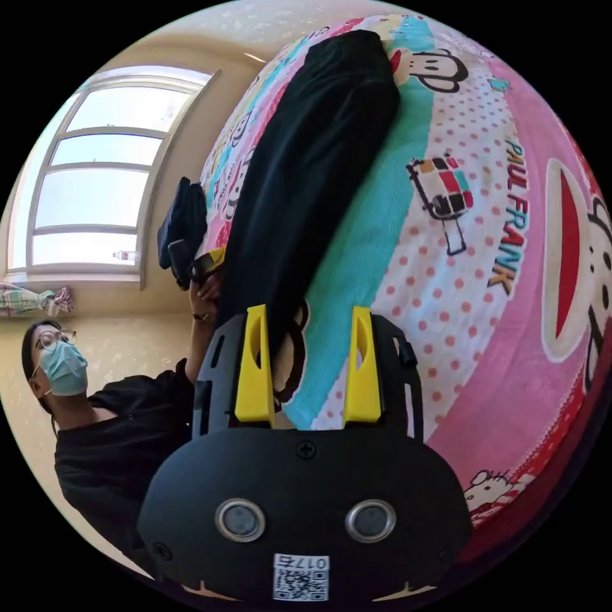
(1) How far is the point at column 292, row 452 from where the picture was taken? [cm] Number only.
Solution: 4.3
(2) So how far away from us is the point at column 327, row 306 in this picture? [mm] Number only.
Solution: 181
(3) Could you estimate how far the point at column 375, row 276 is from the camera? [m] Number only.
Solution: 0.149
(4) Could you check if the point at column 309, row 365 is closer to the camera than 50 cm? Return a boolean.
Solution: True
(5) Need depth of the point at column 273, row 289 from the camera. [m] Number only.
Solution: 0.199
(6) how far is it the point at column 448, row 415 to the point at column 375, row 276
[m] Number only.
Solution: 0.131
